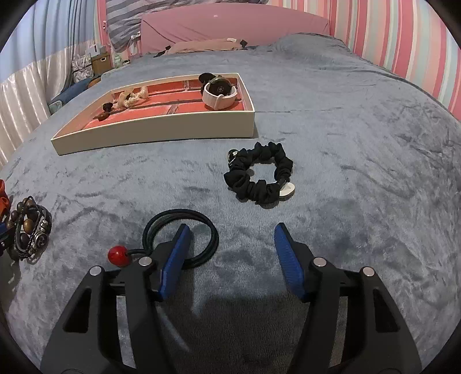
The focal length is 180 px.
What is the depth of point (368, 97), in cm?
31.3
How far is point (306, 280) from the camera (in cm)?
6.4
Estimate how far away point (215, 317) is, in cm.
8.6
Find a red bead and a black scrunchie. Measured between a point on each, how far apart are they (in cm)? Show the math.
Red bead: pixel (117, 256), depth ≈ 9.5 cm
Black scrunchie: pixel (261, 192), depth ≈ 13.9 cm
Difference across the image ≈ 10.9 cm
Depth difference = 13.9 - 9.5 = 4.4 cm
Straight-line distance = √(difference across the image² + depth difference²) = √(10.9² + 4.4²) = 11.8 cm
